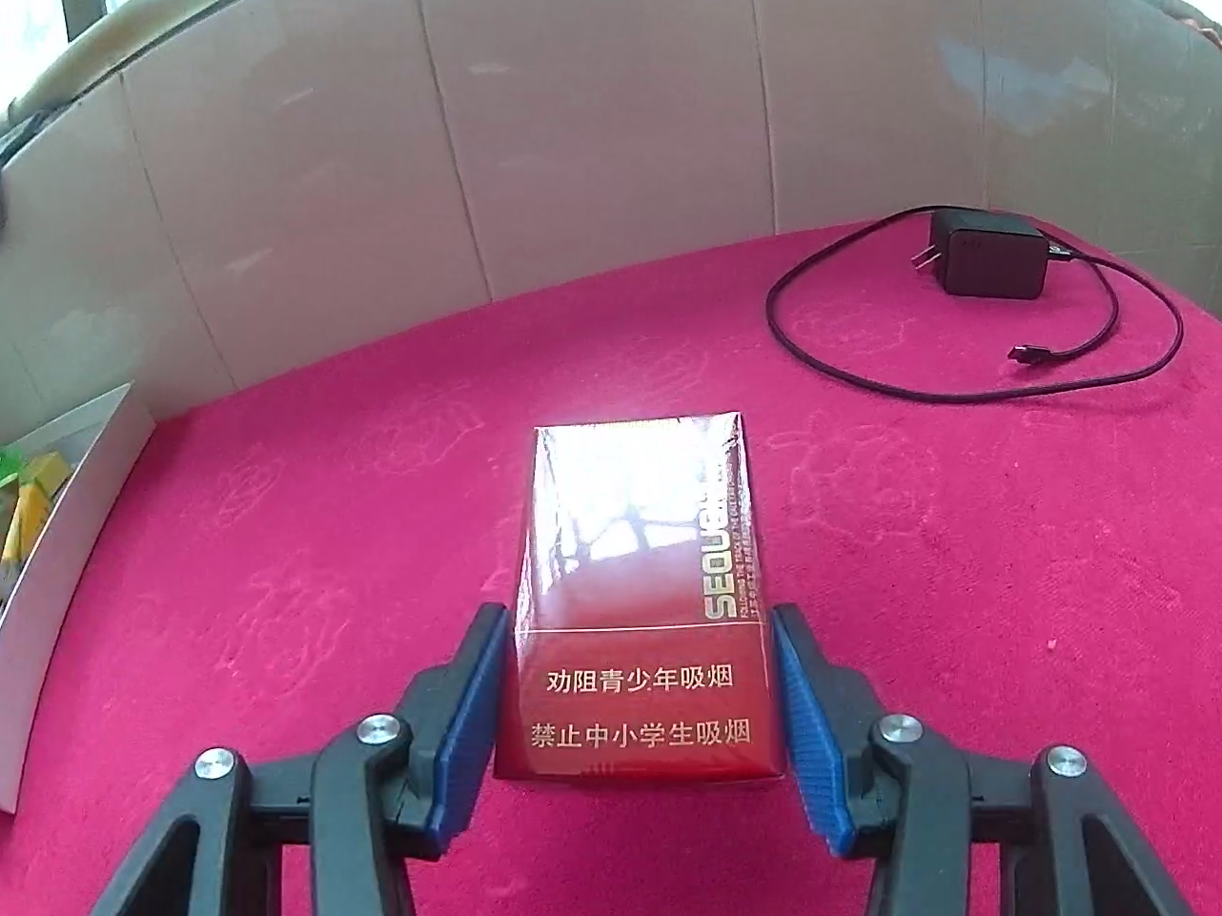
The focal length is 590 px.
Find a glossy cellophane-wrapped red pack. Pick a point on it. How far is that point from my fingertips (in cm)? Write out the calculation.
Where the fingertips would meet: at (643, 625), depth ~ 12.9 cm
Glossy cellophane-wrapped red pack: at (638, 661), depth ~ 10.3 cm
Forward = object depth - fingertip depth = 10.3 - 12.9 = -2.6 cm
Right of the fingertips ~ -0.1 cm
Down from the fingertips ~ -0.1 cm
Distance = sqrt(forward**2 + right**2 + down**2) = sqrt((-2.6)**2 + (-0.1)**2 + (-0.1)**2) = 2.6 cm
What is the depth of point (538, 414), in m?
0.259
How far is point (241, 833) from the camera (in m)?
0.053
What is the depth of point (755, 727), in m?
0.093
